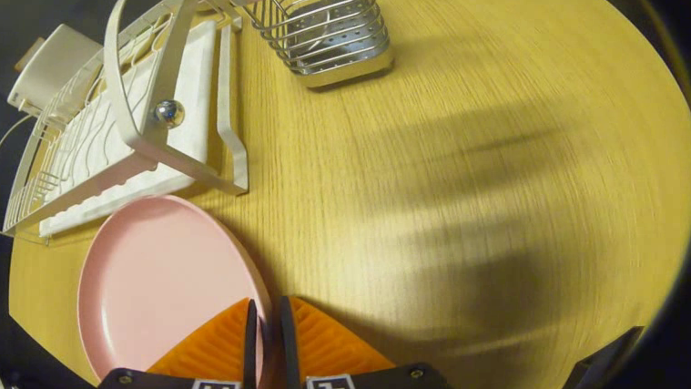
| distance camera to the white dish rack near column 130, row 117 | 10 centimeters |
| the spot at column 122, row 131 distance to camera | 10 centimeters |
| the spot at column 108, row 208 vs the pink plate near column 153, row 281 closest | the pink plate near column 153, row 281 |
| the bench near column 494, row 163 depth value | 14 centimeters |
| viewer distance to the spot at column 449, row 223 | 13 centimeters |
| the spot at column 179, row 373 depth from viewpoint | 7 centimeters |
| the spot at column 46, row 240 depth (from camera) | 27 centimeters |
